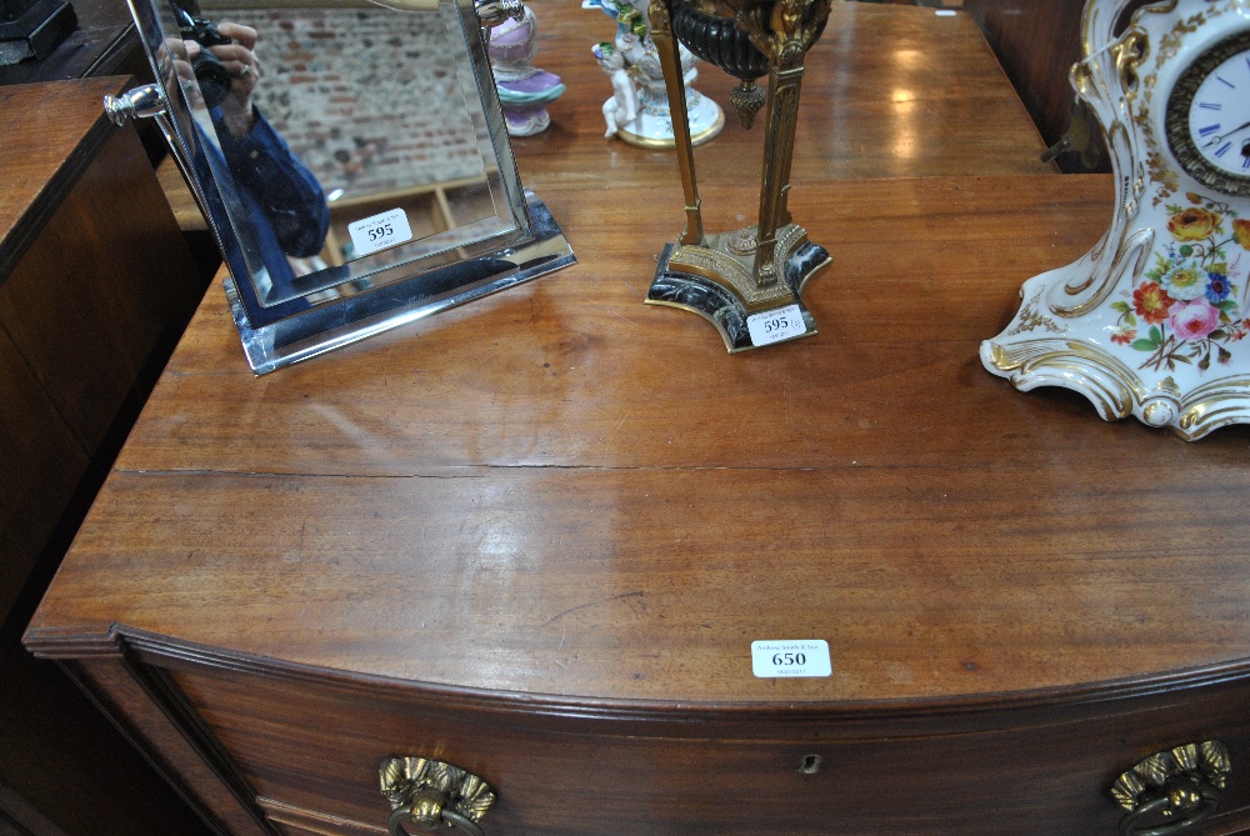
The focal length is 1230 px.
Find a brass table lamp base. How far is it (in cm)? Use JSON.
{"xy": [738, 288], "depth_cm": 104.8}
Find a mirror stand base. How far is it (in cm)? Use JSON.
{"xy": [401, 296], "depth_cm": 107.8}
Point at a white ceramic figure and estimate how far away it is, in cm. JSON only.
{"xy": [620, 89], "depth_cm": 130.3}
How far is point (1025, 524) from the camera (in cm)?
90.1
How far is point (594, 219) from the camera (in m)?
1.165
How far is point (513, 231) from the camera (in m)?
1.103
